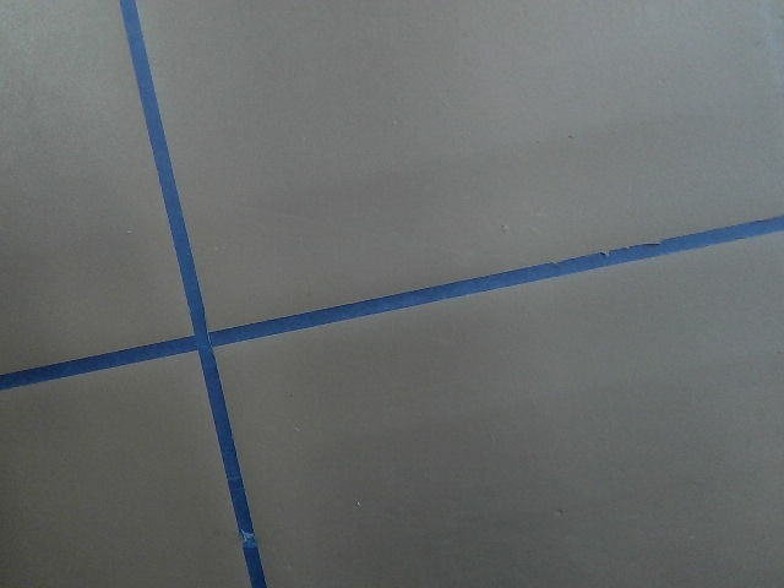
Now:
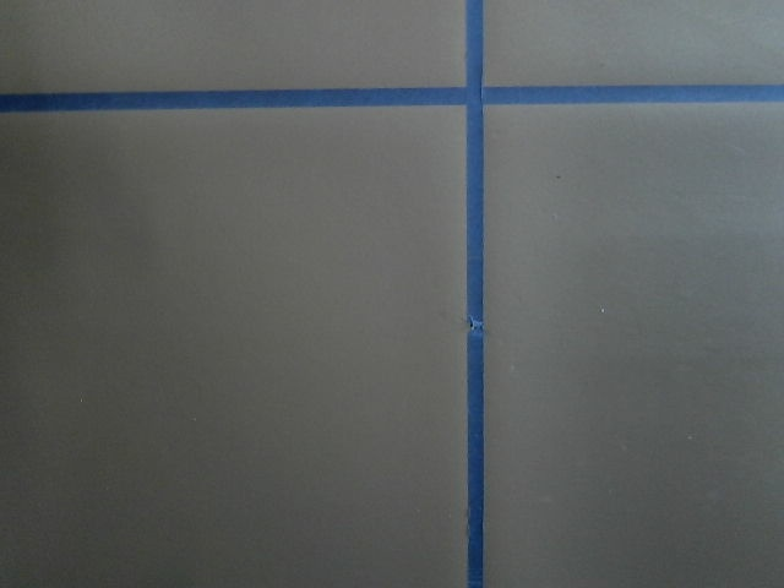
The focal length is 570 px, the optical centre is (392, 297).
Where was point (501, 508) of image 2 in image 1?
out of view
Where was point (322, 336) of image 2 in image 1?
[115, 570]
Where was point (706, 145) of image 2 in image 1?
[416, 343]
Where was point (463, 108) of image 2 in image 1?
[196, 353]
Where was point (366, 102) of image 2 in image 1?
[112, 364]
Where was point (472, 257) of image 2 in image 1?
[231, 478]
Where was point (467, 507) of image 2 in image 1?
out of view
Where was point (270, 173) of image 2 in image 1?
[42, 439]
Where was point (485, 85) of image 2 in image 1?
[210, 330]
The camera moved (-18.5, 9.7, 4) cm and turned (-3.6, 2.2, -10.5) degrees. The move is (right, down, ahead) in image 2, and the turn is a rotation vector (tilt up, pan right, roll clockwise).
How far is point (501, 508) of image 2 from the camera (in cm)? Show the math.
Same point in image 1: out of view, so can't triangulate
Depth by eye ~ 35.5 cm
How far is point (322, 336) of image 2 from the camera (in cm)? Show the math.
Same point in image 1: (115, 570)
Lens distortion: small
Without the rotation = (115, 570) rotated by (3.6, -2.2, 10.5) degrees = (53, 476)
Disparity in x = 53 - 322 = -269 px
Pixels from centre = 53 - 392 = -339 px
Depth = (focal length * move right - pixels from centre * move ahead) / disparity = (570 * (-18.5) - (-339) * 4) / (-269) = (-10545 - (-1356)) / (-269) = -9189 / (-269) = 34.2 cm
